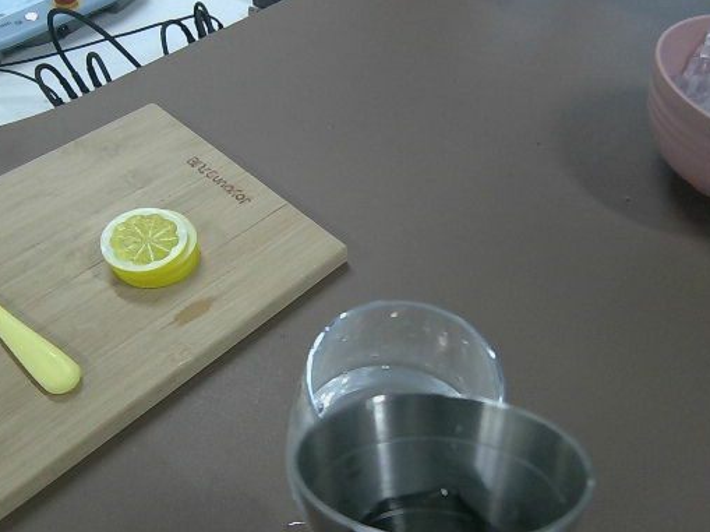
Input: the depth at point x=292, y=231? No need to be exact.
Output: 49 centimeters
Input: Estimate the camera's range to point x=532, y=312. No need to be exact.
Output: 46 centimeters
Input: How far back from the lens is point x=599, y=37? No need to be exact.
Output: 72 centimeters
